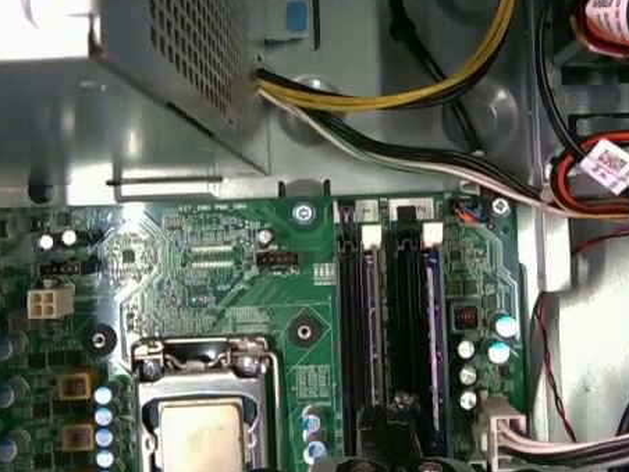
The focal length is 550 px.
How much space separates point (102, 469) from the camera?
206mm

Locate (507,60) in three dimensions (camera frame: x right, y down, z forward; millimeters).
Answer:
(76, -69, 210)

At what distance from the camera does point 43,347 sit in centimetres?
21.1

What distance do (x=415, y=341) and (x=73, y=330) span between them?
4.94 inches

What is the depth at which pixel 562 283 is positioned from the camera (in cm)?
20.6

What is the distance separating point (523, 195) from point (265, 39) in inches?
4.50

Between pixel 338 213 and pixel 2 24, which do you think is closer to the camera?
pixel 2 24

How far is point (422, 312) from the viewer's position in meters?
0.190

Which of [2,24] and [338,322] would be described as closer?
[2,24]

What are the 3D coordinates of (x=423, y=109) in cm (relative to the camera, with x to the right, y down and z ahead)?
(4.3, -5.0, 21.2)

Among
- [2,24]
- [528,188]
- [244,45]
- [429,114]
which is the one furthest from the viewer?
[429,114]

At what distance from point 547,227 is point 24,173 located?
184 millimetres

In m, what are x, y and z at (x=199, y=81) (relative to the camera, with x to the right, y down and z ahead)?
(-0.023, -0.032, 0.113)

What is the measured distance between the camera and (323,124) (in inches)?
7.64

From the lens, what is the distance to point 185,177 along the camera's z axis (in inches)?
8.34

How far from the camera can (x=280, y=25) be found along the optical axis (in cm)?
21.5

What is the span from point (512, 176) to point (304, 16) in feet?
0.335

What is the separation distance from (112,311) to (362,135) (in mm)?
112

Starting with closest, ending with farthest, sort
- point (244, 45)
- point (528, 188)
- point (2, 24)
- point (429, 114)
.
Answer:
point (2, 24)
point (244, 45)
point (528, 188)
point (429, 114)

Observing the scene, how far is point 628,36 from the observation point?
0.466ft

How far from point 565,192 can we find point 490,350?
0.201ft

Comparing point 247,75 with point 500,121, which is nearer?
point 247,75

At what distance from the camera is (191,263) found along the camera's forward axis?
0.682ft
